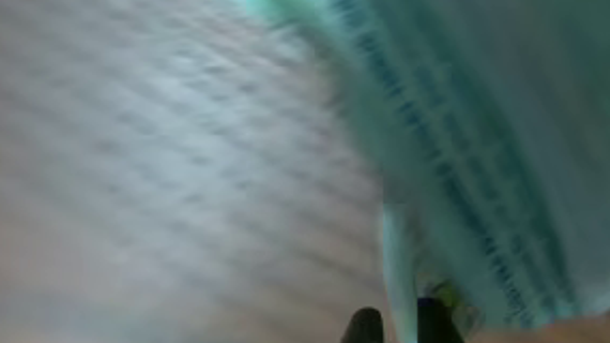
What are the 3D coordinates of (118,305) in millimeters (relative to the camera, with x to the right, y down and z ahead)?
(-40, 29, 159)

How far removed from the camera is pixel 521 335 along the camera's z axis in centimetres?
14.4

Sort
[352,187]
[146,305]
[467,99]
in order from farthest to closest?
[146,305]
[352,187]
[467,99]

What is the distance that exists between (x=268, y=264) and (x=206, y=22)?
53 millimetres

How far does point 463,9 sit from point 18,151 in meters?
0.10

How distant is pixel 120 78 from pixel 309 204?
4.1 cm

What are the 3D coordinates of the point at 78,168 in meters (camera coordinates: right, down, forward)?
(-0.043, -0.001, 0.139)

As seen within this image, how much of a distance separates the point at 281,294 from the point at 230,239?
0.66 inches

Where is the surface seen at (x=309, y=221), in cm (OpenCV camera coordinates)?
(0.1, 0.9, 13.7)

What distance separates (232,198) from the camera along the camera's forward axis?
0.449ft

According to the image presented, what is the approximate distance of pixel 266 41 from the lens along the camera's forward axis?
0.12 metres

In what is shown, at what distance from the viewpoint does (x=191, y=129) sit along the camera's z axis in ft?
0.42

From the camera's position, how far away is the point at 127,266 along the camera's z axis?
0.498 feet

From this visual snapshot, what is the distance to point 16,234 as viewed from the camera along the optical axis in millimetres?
152

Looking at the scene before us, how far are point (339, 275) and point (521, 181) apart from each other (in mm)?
66

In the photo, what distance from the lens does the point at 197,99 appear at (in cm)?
12.6

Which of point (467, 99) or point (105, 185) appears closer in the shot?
point (467, 99)

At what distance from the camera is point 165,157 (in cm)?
13.4

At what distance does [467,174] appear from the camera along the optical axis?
85mm

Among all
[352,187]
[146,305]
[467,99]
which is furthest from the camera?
[146,305]

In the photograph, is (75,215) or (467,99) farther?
(75,215)
